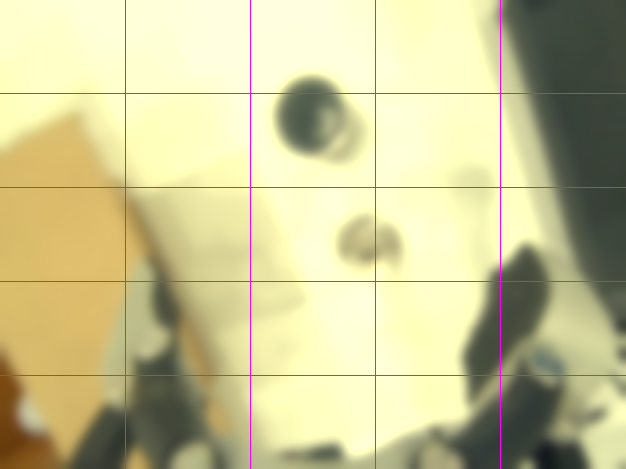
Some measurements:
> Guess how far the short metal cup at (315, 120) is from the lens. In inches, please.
9.9 in
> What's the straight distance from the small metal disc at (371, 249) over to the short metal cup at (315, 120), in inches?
4.6 in
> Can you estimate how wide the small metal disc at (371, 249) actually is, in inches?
2.2 in
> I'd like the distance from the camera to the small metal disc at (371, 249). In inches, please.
11.5 in
